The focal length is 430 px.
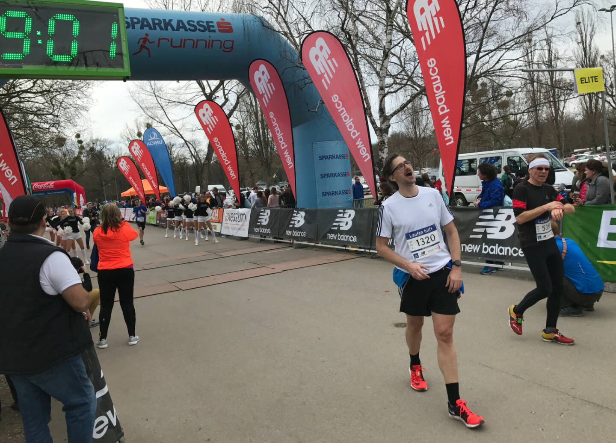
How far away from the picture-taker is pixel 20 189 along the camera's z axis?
8375 mm

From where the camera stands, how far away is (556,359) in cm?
406

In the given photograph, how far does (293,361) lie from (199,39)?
412 inches

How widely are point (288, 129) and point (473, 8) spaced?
6.89m

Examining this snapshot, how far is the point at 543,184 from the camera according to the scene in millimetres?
4355

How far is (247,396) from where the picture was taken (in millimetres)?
3807

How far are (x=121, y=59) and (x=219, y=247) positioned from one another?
8480mm

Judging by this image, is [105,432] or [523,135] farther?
[523,135]

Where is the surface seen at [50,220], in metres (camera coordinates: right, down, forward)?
(-8.28, -0.02, 13.76)

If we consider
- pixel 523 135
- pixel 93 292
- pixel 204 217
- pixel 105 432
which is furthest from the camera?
pixel 523 135

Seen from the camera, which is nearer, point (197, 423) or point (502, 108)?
point (197, 423)

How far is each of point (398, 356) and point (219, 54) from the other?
10952 mm

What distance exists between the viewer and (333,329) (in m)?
5.38

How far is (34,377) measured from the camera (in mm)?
2395

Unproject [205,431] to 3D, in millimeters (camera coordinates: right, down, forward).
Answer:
(-783, 1615, 3287)

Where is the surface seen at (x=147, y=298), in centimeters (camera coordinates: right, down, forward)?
(-300, 144, 800)

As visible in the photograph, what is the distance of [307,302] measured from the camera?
22.1ft

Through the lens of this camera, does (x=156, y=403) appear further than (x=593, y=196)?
No

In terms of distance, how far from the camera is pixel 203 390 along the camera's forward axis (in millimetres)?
4008

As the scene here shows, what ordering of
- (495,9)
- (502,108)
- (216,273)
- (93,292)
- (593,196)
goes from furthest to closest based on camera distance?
(502,108) > (495,9) > (216,273) > (593,196) > (93,292)

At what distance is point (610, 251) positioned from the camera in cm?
604

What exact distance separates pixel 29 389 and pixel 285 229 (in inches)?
429

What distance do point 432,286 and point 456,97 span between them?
18.7 feet
